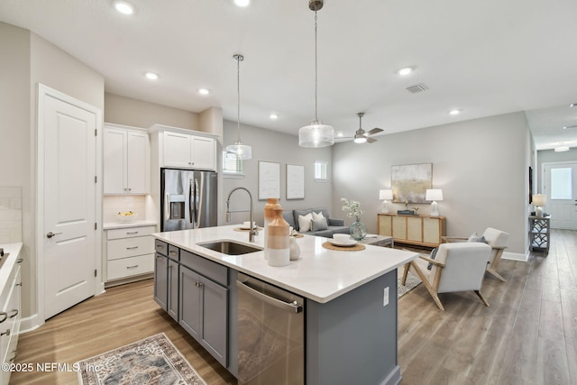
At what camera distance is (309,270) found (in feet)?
5.12

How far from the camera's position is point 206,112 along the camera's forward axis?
484cm

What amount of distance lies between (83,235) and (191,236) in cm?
159

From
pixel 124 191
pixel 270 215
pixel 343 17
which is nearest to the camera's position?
pixel 270 215

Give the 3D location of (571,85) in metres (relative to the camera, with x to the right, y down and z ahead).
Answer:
(4.04, -1.53, 3.66)

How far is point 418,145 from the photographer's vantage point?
6.29 metres

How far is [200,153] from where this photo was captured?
441cm

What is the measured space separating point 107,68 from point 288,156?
169 inches

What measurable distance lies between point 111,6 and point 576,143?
11.8 m

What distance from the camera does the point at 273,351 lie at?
1.45 m

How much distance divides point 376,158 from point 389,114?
2.02m

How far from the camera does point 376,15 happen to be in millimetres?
2268

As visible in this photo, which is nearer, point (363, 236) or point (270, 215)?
point (270, 215)

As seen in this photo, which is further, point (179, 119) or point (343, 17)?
point (179, 119)

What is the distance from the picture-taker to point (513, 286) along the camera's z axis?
3691 mm

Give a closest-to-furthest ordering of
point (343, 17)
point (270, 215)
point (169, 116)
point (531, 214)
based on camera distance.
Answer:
point (270, 215) → point (343, 17) → point (169, 116) → point (531, 214)

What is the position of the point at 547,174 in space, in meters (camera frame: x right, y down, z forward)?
(9.18, -0.64, 9.08)

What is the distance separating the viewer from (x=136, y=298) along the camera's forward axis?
130 inches

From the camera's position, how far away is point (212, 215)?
4.41 metres

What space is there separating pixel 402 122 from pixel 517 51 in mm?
2913

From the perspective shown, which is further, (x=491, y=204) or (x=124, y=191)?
(x=491, y=204)

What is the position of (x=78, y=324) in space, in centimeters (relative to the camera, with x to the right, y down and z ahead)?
(-218, 137, 267)

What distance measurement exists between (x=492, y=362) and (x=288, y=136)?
19.1 ft
